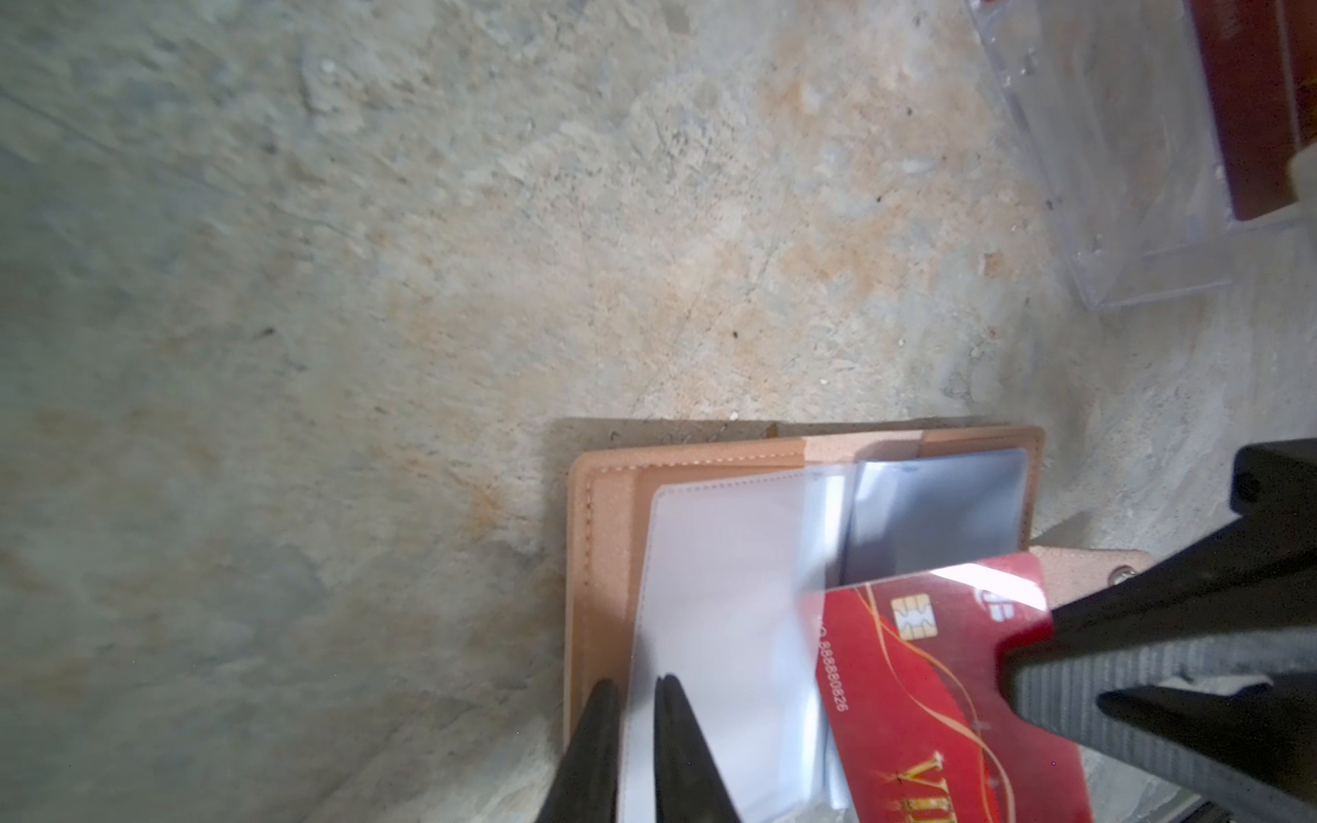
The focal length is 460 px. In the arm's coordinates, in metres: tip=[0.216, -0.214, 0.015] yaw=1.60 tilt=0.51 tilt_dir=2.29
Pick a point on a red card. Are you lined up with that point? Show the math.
Red card: pixel (927, 684)
Spot straight below the gripper: (610, 669)
Offset right in the picture ≈ 0.075 m
Offset up in the picture ≈ -0.010 m
Picture right, in the arm's axes = (cos(yaw), sin(yaw)) = (cos(1.60), sin(1.60)) = (-0.029, 1.000)
Picture up, in the arm's axes = (-sin(yaw), cos(yaw)) = (-1.000, -0.029)
Move = offset right × picture right + offset up × picture up = 0.075 × (-0.029, 1.000) + (-0.010) × (-1.000, -0.029) = (0.008, 0.075) m
Target = tip + move = (0.216, -0.214) + (0.008, 0.075) = (0.224, -0.139) m
Length of the move = √(0.008² + 0.075²) = 0.075 m
Lined up (within 0.02 m)? 0.075 ≥ 0.02, so no
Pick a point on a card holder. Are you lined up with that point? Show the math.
Card holder: pixel (606, 484)
Spot straight below the gripper: (610, 669)
Offset right in the picture ≈ -0.004 m
Offset up in the picture ≈ 0.042 m
Picture right, in the arm's axes = (cos(yaw), sin(yaw)) = (cos(1.60), sin(1.60)) = (-0.029, 1.000)
Picture up, in the arm's axes = (-sin(yaw), cos(yaw)) = (-1.000, -0.029)
Move = offset right × picture right + offset up × picture up = -0.004 × (-0.029, 1.000) + 0.042 × (-1.000, -0.029) = (-0.042, -0.005) m
Target = tip + move = (0.216, -0.214) + (-0.042, -0.005) = (0.174, -0.219) m
Length of the move = √((-0.042)² + (-0.005)²) = 0.042 m
Lined up (within 0.02 m)? 0.042 ≥ 0.02, so no
